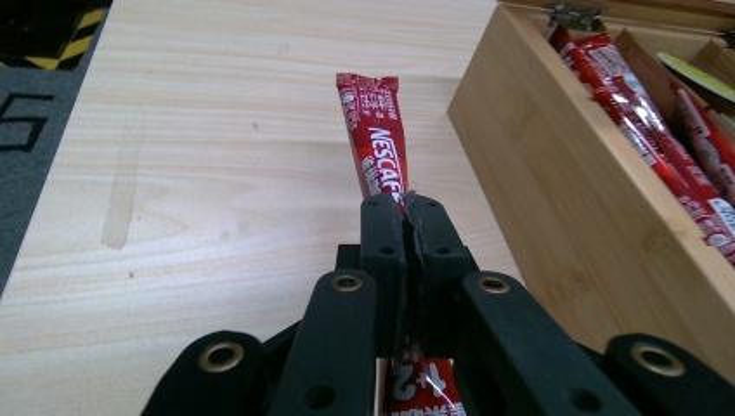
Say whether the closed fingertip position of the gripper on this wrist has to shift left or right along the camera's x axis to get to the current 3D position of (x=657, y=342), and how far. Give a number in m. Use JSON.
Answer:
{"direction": "right", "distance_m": 0.036}

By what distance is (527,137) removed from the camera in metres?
0.181

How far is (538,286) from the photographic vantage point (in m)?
0.176

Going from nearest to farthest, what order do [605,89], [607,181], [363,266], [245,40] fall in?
[363,266]
[607,181]
[605,89]
[245,40]

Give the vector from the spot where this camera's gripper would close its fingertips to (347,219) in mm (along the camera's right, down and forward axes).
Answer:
(-19, -2, 72)

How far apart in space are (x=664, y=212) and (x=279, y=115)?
18.6 cm

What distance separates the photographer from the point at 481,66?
0.710 ft

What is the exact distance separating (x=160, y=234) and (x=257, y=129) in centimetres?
7.9

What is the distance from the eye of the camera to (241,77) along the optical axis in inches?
9.16

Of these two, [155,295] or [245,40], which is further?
[245,40]

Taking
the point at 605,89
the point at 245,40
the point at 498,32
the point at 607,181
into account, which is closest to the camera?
the point at 607,181

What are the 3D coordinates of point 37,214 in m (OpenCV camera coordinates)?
(-0.137, 0.002, 0.155)

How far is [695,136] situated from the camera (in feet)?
0.528

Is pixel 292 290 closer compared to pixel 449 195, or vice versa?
pixel 292 290

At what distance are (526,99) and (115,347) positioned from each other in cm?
20.1

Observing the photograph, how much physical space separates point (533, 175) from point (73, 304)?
19.8 cm

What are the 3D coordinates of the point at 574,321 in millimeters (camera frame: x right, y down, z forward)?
(86, 47, 156)

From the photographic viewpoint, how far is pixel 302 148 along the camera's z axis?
20.8cm

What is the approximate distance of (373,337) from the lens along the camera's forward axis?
59mm

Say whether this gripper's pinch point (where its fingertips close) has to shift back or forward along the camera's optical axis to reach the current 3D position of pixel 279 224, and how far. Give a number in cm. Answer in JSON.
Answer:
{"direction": "forward", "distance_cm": 6.3}

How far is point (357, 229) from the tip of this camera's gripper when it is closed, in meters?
0.071

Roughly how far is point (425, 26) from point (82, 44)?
115.6 centimetres

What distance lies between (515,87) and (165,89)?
0.627ft

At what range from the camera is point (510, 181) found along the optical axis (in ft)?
0.637

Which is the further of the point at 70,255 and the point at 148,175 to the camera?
the point at 148,175

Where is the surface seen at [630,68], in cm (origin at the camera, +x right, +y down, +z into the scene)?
(14.7, -7.8, 20.8)

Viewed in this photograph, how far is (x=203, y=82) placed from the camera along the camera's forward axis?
0.223 metres
